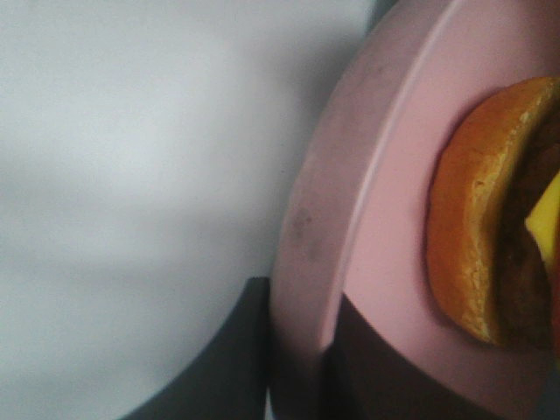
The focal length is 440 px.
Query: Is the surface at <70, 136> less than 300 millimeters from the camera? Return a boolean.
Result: true
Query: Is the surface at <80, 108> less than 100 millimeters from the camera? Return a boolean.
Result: false
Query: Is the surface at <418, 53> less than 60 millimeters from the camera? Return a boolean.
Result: false
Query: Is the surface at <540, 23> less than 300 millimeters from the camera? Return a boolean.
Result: true
